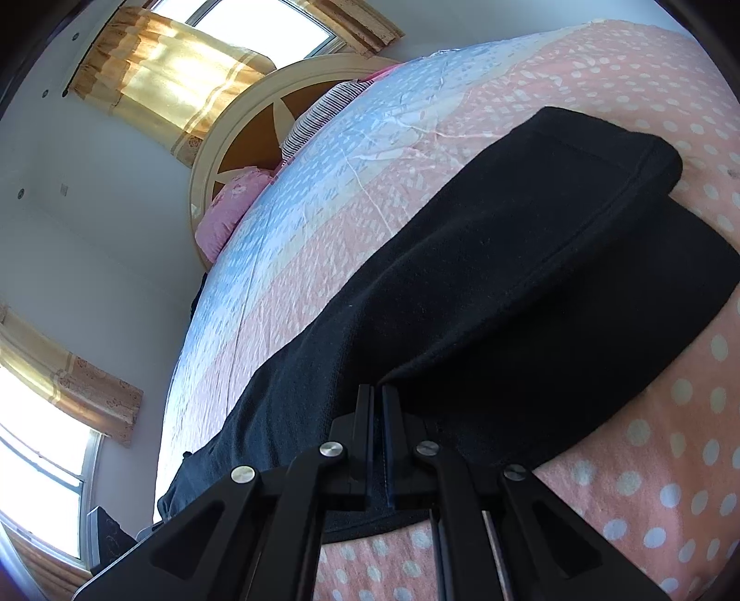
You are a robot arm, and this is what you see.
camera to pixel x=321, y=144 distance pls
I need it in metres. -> Approx. 0.804 m.
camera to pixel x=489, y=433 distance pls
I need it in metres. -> Approx. 0.098 m.
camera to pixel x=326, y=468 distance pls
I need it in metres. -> Approx. 0.069 m.
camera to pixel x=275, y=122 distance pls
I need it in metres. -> Approx. 1.361 m.
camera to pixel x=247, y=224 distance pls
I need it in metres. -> Approx. 1.080 m.
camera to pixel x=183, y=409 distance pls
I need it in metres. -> Approx. 0.572 m.
